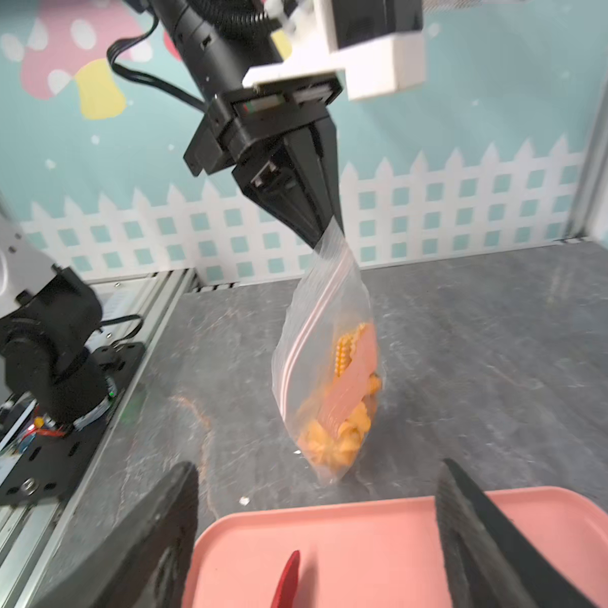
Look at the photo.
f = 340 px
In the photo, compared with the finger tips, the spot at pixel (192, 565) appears lower.
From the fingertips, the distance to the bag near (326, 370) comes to 12.1 cm.
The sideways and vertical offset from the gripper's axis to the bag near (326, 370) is 0.4 cm right and 4.9 cm down.
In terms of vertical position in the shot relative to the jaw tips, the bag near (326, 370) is further up.
